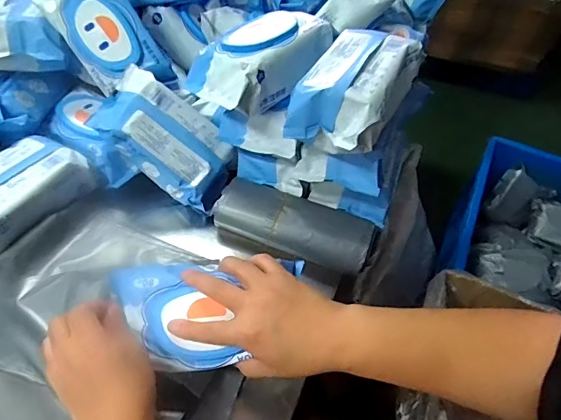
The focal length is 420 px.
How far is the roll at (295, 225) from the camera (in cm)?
57.4
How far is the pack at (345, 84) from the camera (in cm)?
49.9
